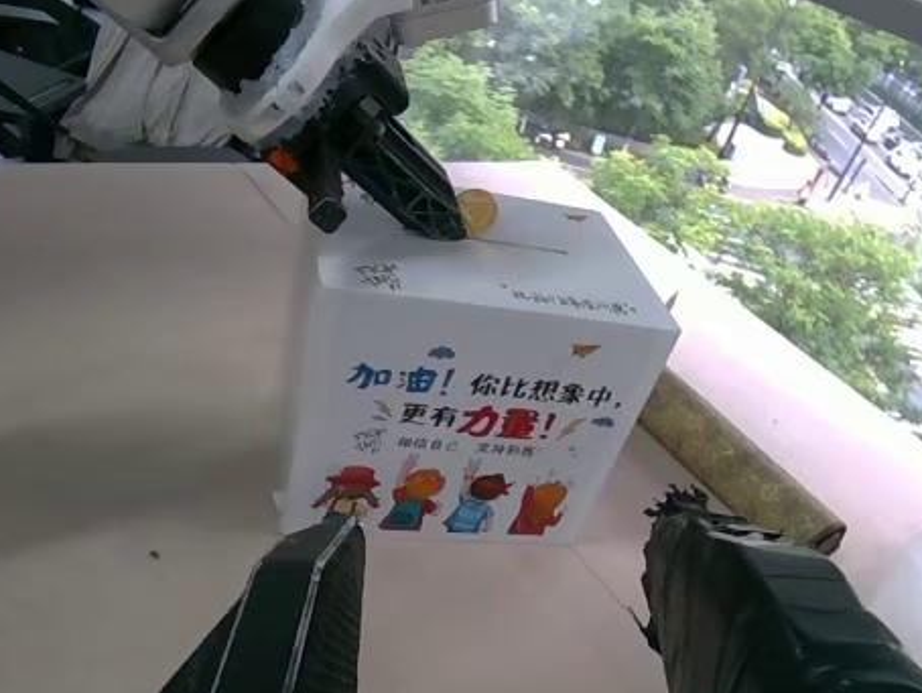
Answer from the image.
1. Hey, how wide's the white box at (476, 376)?
Options: 35 centimeters | 17 centimeters
17 centimeters
2. In the actual world, the white box at (476, 376) is how far from the gold coin at (476, 204)?
Options: 14 centimeters | 6 centimeters | 9 centimeters
9 centimeters
3. What's the range from the camera to the gold coin at (476, 204)?
Options: 27 centimeters | 18 centimeters | 40 centimeters
40 centimeters
